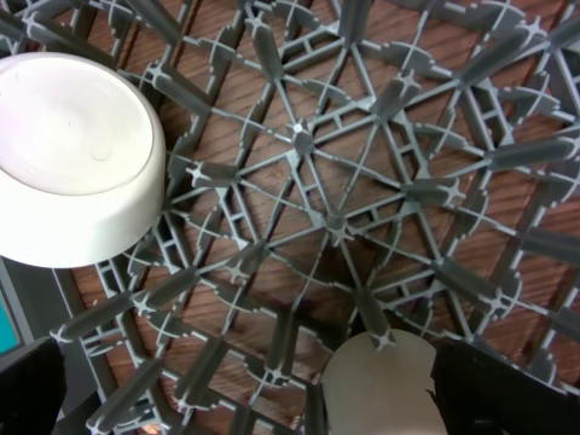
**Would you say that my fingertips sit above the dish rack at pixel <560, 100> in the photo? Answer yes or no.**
No

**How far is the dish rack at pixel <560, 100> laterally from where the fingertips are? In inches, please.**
Right by 7.2 inches

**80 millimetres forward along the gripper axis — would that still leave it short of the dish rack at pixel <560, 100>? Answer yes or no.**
Yes

